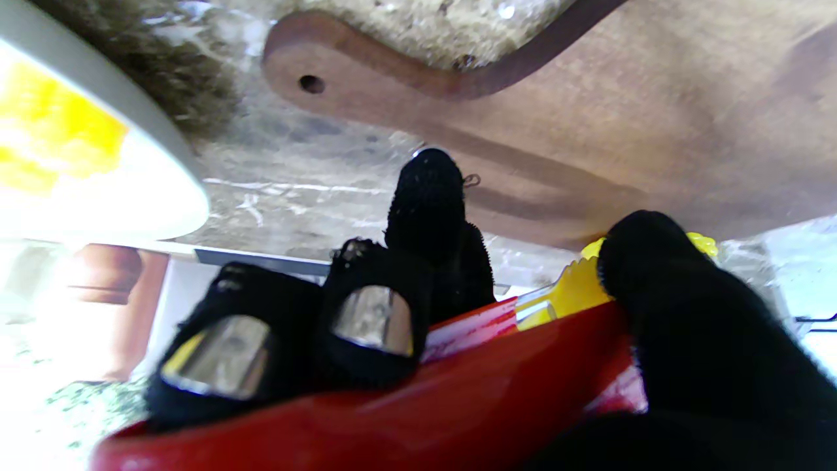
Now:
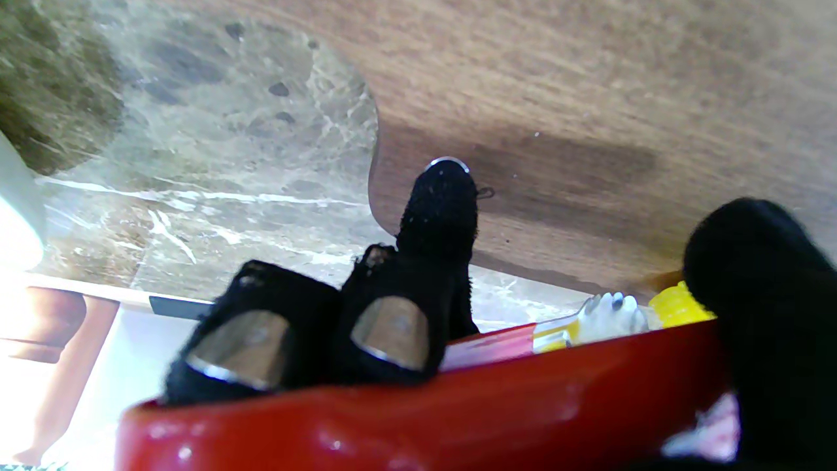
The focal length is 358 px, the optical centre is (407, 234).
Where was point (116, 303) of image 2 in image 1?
[167, 255]
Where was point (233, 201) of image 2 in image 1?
[312, 190]
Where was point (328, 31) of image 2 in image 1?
[418, 131]
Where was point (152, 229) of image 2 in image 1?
[240, 205]
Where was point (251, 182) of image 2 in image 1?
[331, 180]
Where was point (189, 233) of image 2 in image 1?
[268, 207]
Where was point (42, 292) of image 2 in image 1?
[103, 248]
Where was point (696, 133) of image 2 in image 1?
[599, 169]
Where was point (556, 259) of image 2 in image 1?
[525, 225]
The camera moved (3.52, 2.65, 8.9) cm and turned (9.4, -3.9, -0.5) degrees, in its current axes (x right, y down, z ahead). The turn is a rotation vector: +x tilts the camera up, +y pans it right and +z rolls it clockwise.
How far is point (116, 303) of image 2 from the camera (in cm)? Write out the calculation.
In image 1: (167, 255)
Lens distortion: small
Corrected for the turn = (167, 255) rotated by (-9.4, 3.9, 0.5) degrees = (196, 311)
Shift in x = 196 - 116 = 80 px
Pixels from centre = 196 - 407 = -211 px
Depth = (focal length * move right - pixels from centre * move ahead) / shift = (358 * 3.52 - (-211) * 8.9) / 80 = (1260.16 - (-1877.9)) / 80 = 3138.06 / 80 = 39.2 cm
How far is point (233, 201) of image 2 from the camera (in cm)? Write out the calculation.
In image 1: (312, 190)
Lens distortion: small
Corrected for the turn = (312, 190) rotated by (-9.4, 3.9, 0.5) degrees = (338, 249)
Shift in x = 338 - 233 = 105 px
Pixels from centre = 338 - 407 = -69 px
Depth = (focal length * move right - pixels from centre * move ahead) / shift = (358 * 3.52 - (-69) * 8.9) / 105 = (1260.16 - (-614.1)) / 105 = 1874.26 / 105 = 17.9 cm
